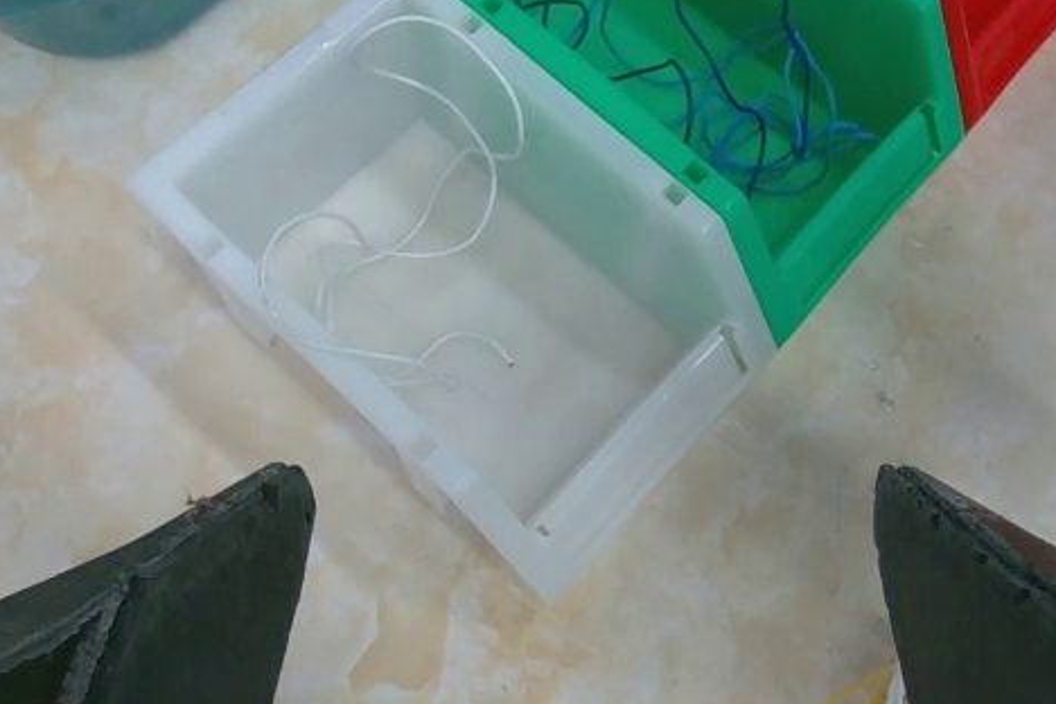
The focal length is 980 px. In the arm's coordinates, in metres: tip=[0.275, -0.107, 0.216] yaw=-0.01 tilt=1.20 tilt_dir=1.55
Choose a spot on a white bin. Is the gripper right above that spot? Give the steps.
White bin: pixel (596, 278)
Where the gripper would land: (579, 614)
Error right in the picture: about 0.006 m
Error up in the picture: about 0.126 m
Picture right, in the arm's axes = (cos(yaw), sin(yaw)) = (cos(-0.01), sin(-0.01)) = (1.000, -0.010)
Picture up, in the arm's axes = (-sin(yaw), cos(yaw)) = (0.010, 1.000)
Move = error right * picture right + error up * picture up = 0.006 * (1.000, -0.010) + 0.126 * (0.010, 1.000) = (0.007, 0.126) m
Target = tip + move = (0.275, -0.107) + (0.007, 0.126) = (0.282, 0.019) m
Length of the move = sqrt(0.007^2 + 0.126^2) = 0.126 m
Lined up (within 0.02 m)? 0.126 >= 0.02, so no
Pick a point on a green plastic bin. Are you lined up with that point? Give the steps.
Green plastic bin: pixel (869, 16)
Where the gripper would land: (579, 614)
Error right in the picture: about 0.104 m
Error up in the picture: about 0.206 m
Picture right, in the arm's axes = (cos(yaw), sin(yaw)) = (cos(-0.01), sin(-0.01)) = (1.000, -0.010)
Picture up, in the arm's axes = (-sin(yaw), cos(yaw)) = (0.010, 1.000)
Move = error right * picture right + error up * picture up = 0.104 * (1.000, -0.010) + 0.206 * (0.010, 1.000) = (0.106, 0.205) m
Target = tip + move = (0.275, -0.107) + (0.106, 0.205) = (0.381, 0.098) m
Length of the move = sqrt(0.106^2 + 0.205^2) = 0.231 m
Lined up (within 0.02 m)? 0.231 >= 0.02, so no
